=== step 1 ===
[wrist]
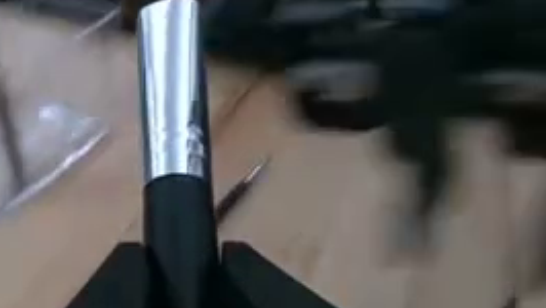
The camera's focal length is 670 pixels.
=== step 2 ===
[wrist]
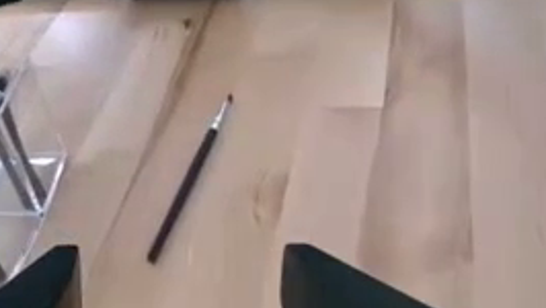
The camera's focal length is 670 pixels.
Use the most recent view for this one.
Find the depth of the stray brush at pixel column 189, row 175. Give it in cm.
around 39.0 centimetres
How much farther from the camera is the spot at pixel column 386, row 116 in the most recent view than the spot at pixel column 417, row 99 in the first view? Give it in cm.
18.9 centimetres
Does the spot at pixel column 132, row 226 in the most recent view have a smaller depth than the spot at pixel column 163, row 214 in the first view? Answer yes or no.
no
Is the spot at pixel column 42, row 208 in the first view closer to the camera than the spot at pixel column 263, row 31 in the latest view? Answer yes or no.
yes
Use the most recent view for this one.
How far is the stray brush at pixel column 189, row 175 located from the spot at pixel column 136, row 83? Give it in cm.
around 11.3 centimetres
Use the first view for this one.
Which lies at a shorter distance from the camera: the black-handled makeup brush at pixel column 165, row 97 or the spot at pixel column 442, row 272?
the black-handled makeup brush at pixel column 165, row 97
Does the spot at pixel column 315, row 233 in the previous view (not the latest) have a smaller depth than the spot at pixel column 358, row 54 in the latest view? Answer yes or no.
yes
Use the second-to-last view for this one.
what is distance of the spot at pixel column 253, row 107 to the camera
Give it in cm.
around 48.6 centimetres
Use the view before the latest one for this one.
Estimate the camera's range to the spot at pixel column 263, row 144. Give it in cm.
around 44.0 centimetres
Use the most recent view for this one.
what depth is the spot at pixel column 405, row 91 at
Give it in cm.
around 43.2 centimetres
